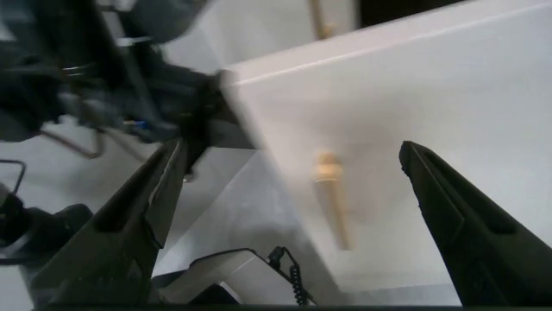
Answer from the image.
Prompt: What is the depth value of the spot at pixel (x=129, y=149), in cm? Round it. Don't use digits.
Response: seventy-three centimetres

